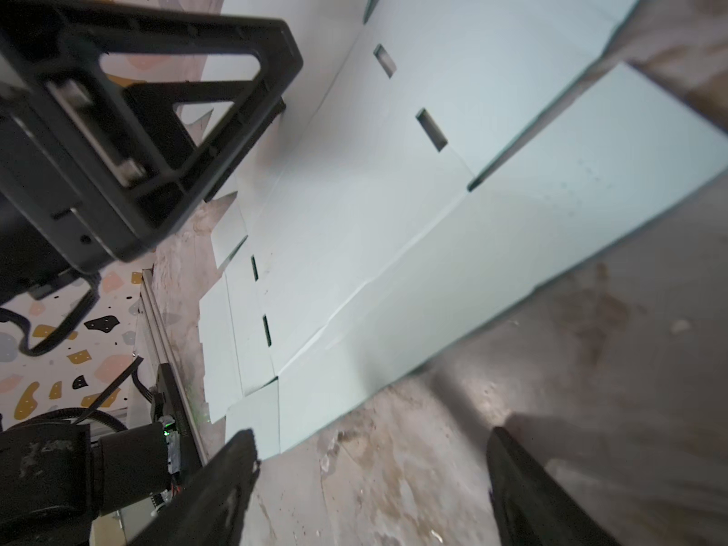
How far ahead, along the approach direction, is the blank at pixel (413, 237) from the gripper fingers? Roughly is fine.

The gripper's remaining advance to be level with the blank at pixel (413, 237) is 5 centimetres.

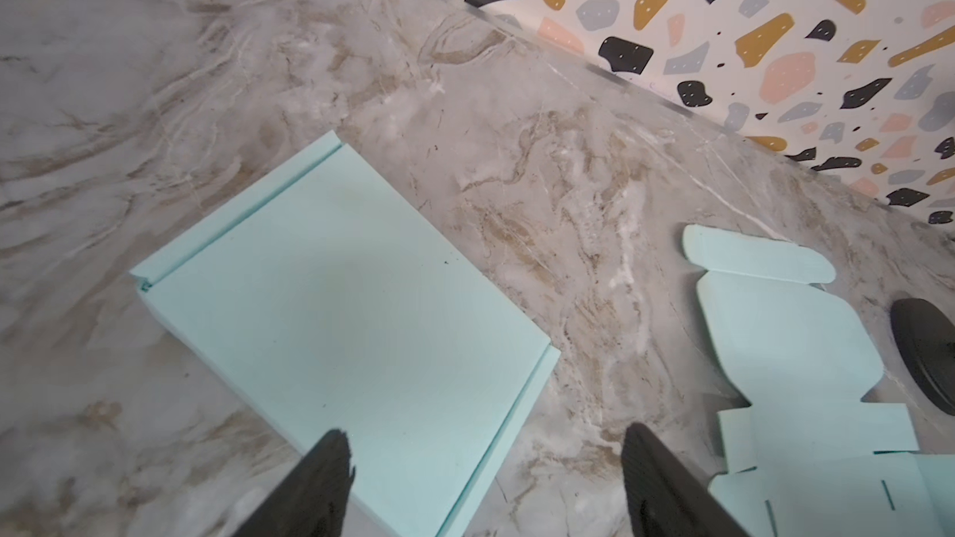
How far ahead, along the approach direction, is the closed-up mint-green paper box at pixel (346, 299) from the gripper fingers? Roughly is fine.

The gripper's remaining advance to be level with the closed-up mint-green paper box at pixel (346, 299) is 8 centimetres.

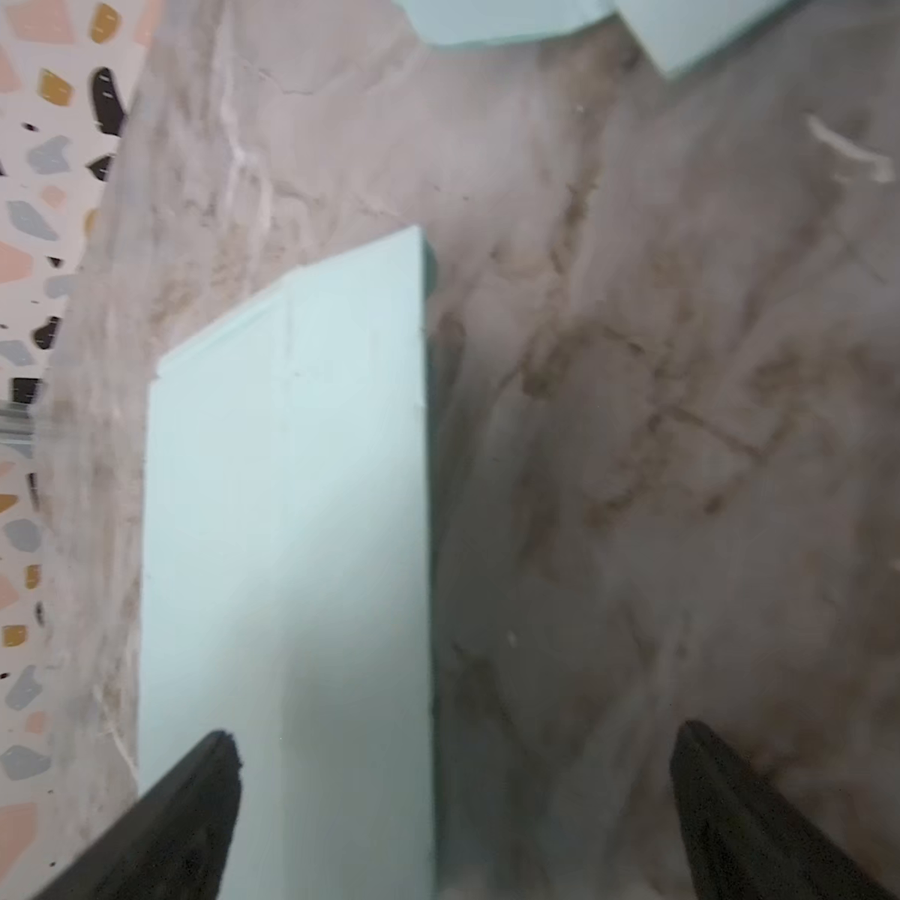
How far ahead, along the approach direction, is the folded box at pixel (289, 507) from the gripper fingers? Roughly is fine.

The gripper's remaining advance to be level with the folded box at pixel (289, 507) is 4 centimetres.

